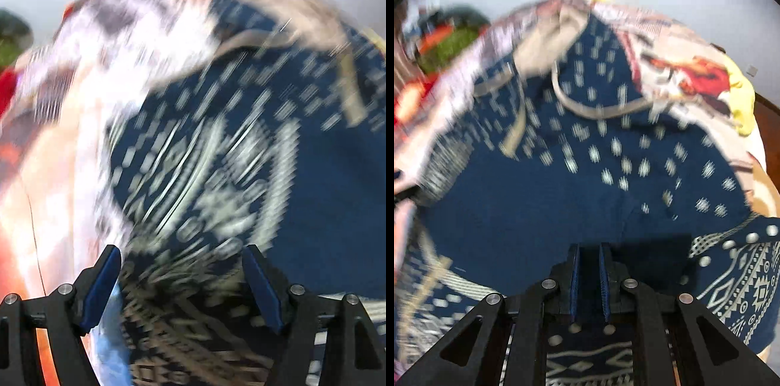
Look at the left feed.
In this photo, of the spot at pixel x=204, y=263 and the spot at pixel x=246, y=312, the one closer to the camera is the spot at pixel x=246, y=312.
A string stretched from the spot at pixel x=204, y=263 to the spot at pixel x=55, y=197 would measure 13.5 cm.
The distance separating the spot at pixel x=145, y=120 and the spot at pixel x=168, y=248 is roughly 12.6 cm.
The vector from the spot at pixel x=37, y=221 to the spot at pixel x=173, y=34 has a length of 25.5 cm.
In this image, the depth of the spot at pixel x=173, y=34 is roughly 19.9 cm.
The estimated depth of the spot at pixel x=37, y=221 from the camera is 13.3 cm.
